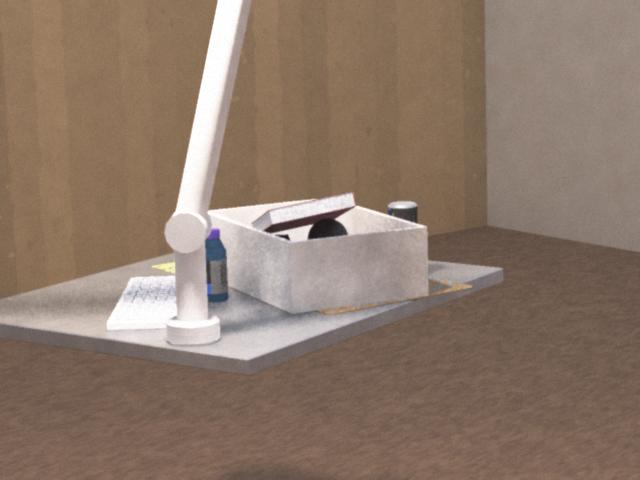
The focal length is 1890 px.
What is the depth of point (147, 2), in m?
6.716
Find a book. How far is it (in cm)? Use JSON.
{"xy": [304, 213], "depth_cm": 326.2}
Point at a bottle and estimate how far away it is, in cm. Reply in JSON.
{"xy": [216, 268], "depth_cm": 326.0}
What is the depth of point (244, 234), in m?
3.299
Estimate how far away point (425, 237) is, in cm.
324.3
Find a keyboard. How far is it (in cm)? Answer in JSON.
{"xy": [145, 304], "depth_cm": 319.1}
